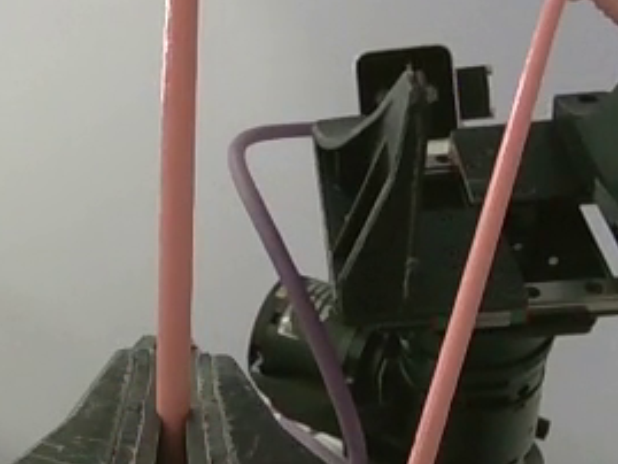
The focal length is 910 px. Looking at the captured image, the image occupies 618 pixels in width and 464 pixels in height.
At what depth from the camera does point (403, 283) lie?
288mm

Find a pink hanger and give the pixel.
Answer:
(182, 42)

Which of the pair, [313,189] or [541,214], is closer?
[541,214]

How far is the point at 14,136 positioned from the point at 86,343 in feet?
0.706

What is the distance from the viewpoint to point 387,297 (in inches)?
11.50

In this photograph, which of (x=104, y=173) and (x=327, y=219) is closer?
(x=327, y=219)

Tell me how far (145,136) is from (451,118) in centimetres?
50.5

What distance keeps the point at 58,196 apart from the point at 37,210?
0.082 feet

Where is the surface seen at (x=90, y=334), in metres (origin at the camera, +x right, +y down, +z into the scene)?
(-0.211, 0.099, 0.855)

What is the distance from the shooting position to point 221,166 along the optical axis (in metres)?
0.847

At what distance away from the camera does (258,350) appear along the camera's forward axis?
407mm

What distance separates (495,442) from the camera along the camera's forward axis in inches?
14.82

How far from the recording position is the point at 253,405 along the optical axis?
0.365ft

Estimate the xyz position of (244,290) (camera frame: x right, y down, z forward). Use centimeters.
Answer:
(-6.0, 5.4, 83.5)

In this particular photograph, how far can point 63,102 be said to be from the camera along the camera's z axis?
0.859 meters

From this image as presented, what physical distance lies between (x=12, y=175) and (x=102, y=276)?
0.444ft

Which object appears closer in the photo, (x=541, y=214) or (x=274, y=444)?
(x=274, y=444)

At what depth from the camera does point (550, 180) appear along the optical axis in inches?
13.46
